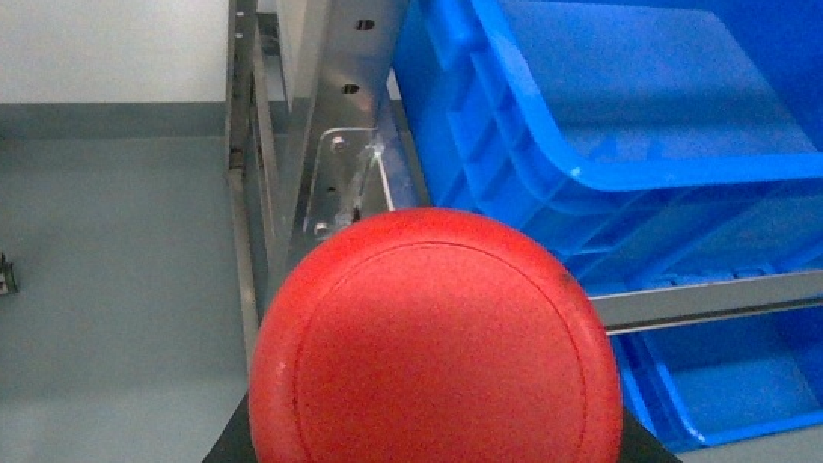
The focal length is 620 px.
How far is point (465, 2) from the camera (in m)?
0.344
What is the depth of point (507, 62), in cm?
30.4
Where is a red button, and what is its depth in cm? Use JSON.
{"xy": [431, 377], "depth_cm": 6.6}
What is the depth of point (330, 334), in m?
0.060
